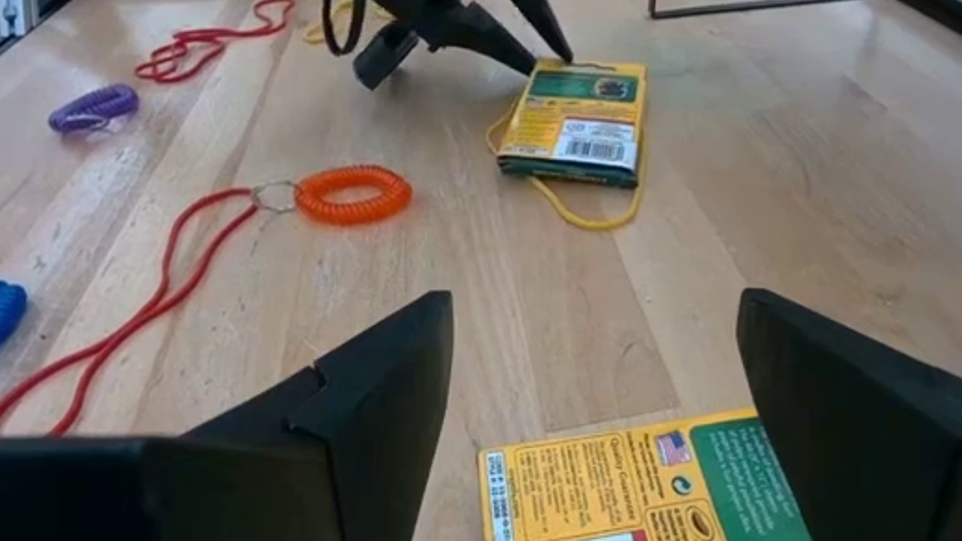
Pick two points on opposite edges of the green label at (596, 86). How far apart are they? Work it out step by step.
Real size ≈ 6.2 cm
Edges: (534, 82), (636, 89)
Size in the image = √((636 - 534)² + (89 - 82)²) = 102 px
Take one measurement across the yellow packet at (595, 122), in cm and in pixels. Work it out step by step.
Real size ≈ 7.3 cm
Edges: (512, 115), (642, 126)
Size in the image = √((642 - 512)² + (126 - 115)²) = 130 px
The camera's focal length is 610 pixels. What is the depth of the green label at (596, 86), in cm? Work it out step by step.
Depth = focal length · real size / size in the image = 610 · 6.2 / 102 = 37.1 cm
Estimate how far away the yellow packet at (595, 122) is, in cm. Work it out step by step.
Depth = focal length · real size / size in the image = 610 · 7.3 / 130 = 34.3 cm
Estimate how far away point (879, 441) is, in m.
0.069
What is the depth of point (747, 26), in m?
0.465
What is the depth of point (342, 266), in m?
0.272
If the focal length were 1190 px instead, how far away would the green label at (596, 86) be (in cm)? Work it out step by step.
Depth = focal length · real size / size in the image = 1190 · 6.2 / 102 = 72.3 cm
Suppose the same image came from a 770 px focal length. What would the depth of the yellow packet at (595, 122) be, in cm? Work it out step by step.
Depth = focal length · real size / size in the image = 770 · 7.3 / 130 = 43.2 cm
